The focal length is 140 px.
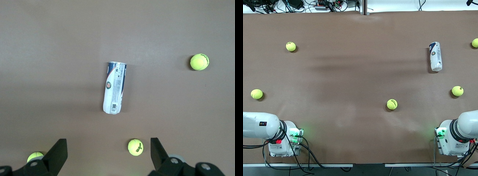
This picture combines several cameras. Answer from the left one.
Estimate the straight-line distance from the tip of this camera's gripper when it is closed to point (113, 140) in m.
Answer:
0.535

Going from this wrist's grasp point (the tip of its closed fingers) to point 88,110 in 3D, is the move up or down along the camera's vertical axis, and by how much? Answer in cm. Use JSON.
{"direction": "down", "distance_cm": 3.8}

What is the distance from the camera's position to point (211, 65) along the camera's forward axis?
1.993 ft

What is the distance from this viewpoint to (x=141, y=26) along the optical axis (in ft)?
1.922

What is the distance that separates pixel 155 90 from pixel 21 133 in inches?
25.77

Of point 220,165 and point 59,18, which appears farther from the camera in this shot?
point 220,165

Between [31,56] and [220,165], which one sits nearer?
[31,56]

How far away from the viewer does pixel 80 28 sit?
1.930ft

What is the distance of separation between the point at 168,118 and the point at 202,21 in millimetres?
439

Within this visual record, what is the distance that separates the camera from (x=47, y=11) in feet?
1.899

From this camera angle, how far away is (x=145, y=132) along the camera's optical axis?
65.7 centimetres

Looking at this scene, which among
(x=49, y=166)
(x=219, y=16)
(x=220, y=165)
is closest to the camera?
(x=49, y=166)

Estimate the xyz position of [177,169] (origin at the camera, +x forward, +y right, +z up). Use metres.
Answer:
(0.094, 0.040, -0.054)

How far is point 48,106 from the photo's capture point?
2.104ft

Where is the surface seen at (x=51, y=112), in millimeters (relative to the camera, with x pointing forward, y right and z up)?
(646, -305, -109)

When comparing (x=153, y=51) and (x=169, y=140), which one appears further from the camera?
(x=169, y=140)

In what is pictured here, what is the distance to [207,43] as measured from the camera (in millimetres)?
593

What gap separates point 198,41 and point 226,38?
0.375ft

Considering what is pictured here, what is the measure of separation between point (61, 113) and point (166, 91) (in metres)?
0.483

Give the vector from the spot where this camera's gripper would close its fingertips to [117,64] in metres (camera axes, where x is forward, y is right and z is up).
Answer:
(0.379, 0.010, 0.149)

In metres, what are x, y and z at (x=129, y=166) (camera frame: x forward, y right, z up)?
(0.686, 0.056, -0.378)

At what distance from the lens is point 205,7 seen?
572 mm

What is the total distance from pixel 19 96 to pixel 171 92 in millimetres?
679

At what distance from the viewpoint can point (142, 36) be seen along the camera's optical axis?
23.29 inches

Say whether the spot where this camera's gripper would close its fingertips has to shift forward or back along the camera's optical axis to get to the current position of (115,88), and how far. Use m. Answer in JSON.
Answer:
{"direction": "forward", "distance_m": 0.392}

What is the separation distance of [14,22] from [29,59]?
6.22 inches

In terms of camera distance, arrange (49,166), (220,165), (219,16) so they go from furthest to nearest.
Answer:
(220,165)
(219,16)
(49,166)
